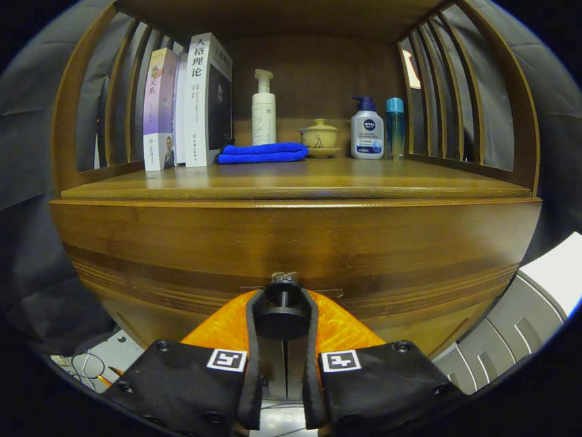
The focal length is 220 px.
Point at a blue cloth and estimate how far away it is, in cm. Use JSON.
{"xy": [287, 151], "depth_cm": 32.3}
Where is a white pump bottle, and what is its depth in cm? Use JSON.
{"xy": [263, 99], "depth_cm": 34.1}
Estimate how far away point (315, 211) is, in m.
0.142
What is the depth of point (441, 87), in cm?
26.4
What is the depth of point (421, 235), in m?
0.142
